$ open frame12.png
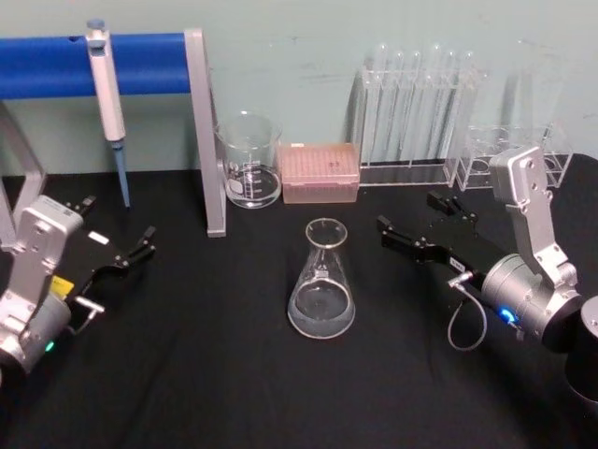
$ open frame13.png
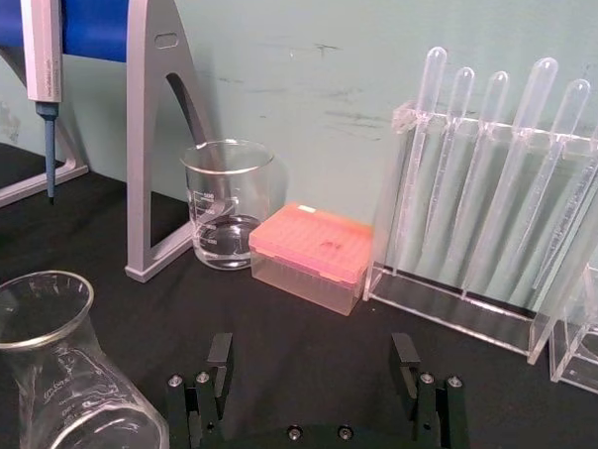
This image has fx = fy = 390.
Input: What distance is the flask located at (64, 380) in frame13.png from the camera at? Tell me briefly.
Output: Estimated at 16.3 cm.
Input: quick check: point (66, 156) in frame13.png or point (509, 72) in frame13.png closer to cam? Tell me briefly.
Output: Point (509, 72) in frame13.png.
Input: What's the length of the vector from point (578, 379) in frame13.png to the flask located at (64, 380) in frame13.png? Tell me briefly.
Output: Somewhere around 35.3 cm.
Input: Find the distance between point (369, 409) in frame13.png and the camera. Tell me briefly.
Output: Maybe 28.6 cm.
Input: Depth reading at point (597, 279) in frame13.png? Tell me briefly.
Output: Somewhere near 32.7 cm.
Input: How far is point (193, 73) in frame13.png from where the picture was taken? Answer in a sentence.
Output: The depth is 38.2 cm.
